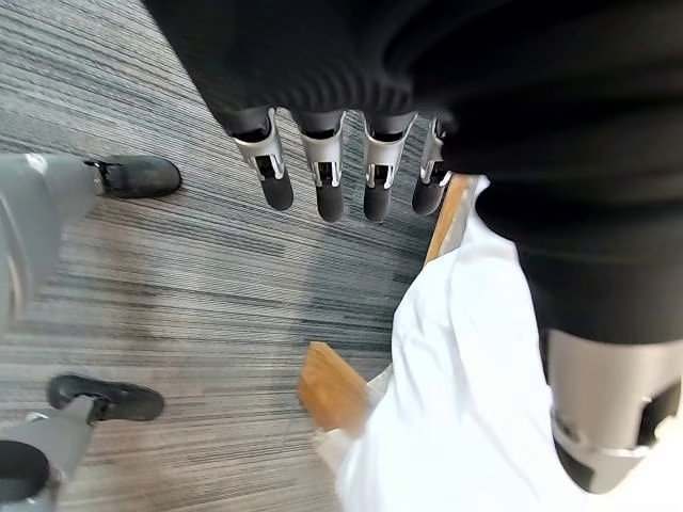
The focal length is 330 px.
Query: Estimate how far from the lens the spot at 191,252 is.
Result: 57.6 centimetres.
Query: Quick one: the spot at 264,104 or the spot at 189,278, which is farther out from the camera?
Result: The spot at 189,278.
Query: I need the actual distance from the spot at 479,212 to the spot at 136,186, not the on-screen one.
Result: 54.0 centimetres.
